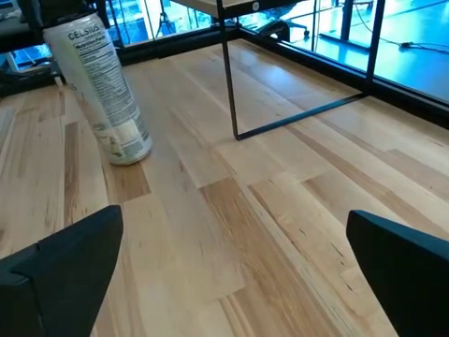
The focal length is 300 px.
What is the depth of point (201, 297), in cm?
21.3
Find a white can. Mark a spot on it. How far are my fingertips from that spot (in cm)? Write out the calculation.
Where the fingertips would meet: pixel (242, 220), depth ≈ 10.9 cm
White can: pixel (79, 41), depth ≈ 27.9 cm
Ahead = object depth - fingertip depth = 27.9 - 10.9 = 17.0 cm
Right of the fingertips ≈ -13.3 cm
Down from the fingertips ≈ -13.6 cm
Straight-line distance = sqrt(ahead^2 + right^2 + down^2) = sqrt(17.0^2 + (-13.3)^2 + (-13.6)^2) = 25.5 cm
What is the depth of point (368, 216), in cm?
10.0
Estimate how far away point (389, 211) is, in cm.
25.1
